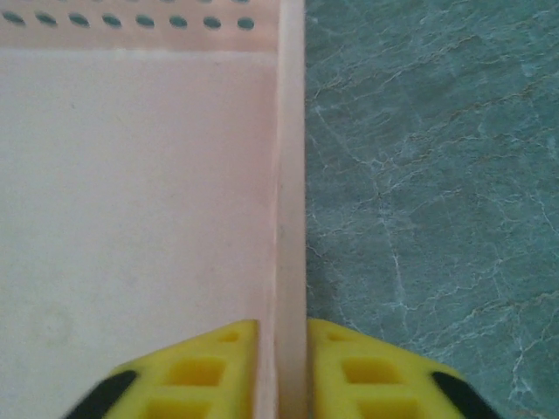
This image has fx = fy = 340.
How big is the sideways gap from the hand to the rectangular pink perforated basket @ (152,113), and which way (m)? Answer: Left 0.061 m.
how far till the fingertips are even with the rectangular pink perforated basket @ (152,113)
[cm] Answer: 9.3 cm.
